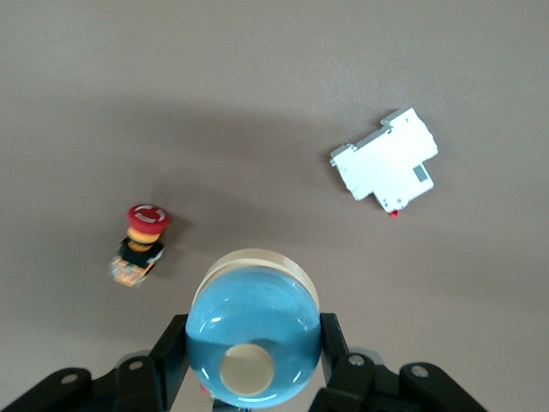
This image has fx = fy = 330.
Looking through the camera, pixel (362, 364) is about 110 millimeters away.
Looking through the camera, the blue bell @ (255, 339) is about 125 millimeters away.
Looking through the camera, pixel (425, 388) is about 96 millimeters away.
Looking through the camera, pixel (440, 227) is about 318 millimeters away.
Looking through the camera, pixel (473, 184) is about 304 millimeters away.
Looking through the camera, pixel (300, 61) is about 286 millimeters away.
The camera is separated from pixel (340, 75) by 287 millimeters.
